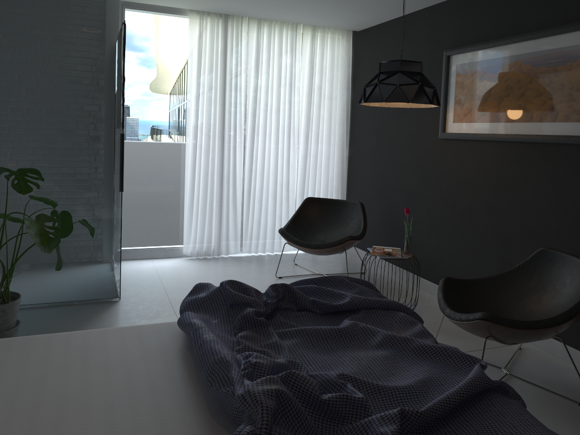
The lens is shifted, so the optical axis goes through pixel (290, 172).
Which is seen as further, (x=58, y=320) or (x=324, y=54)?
(x=324, y=54)

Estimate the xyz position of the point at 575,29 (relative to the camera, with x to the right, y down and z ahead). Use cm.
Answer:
(171, -86, 300)

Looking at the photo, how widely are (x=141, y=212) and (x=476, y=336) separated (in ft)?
10.8

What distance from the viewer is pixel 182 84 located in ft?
16.7

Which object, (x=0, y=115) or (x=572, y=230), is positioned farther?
(x=0, y=115)

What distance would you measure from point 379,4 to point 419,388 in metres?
3.54

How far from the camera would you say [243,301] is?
2082 mm

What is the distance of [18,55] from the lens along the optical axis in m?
3.43

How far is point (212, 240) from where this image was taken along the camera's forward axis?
5231mm

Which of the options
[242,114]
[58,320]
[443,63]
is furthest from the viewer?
[242,114]

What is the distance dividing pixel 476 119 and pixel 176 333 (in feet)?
9.01

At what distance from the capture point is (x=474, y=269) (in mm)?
3823

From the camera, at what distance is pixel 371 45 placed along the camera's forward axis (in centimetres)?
526

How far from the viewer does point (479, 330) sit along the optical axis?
2595 mm

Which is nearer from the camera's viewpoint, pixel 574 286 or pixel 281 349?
pixel 281 349

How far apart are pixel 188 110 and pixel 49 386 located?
3.57 m

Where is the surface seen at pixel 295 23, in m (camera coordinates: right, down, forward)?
(0.06, -1.59, 5.33)

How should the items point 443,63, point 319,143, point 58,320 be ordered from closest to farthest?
point 58,320, point 443,63, point 319,143

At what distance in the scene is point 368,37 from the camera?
210 inches

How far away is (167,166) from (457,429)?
13.6 feet

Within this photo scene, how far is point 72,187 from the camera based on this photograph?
3.63m

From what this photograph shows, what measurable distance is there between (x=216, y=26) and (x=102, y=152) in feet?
6.59

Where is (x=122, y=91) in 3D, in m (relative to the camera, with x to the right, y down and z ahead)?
(-1.26, -0.61, 3.76)
